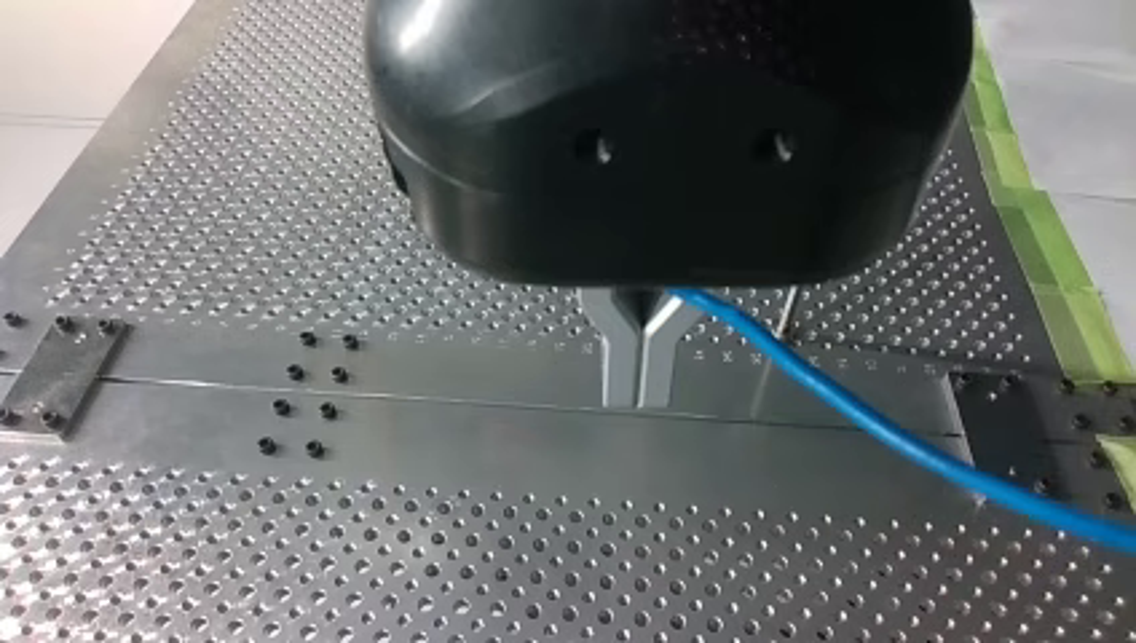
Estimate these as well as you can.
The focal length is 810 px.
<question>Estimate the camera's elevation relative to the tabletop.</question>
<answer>around 43.8 centimetres</answer>
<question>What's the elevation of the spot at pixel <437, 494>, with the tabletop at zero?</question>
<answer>around 0.0 centimetres</answer>
